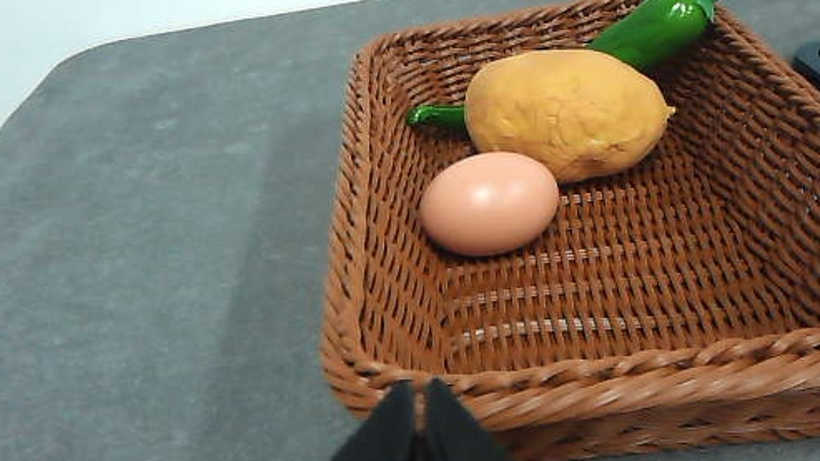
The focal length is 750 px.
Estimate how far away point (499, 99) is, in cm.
34.9
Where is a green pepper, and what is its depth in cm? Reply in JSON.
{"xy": [654, 24], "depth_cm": 38.1}
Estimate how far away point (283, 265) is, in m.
0.366
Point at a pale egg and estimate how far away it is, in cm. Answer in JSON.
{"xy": [489, 202], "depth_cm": 31.0}
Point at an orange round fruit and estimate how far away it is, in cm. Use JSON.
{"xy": [566, 112], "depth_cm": 33.4}
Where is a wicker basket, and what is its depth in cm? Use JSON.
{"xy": [375, 320], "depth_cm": 24.4}
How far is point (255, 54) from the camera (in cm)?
62.6
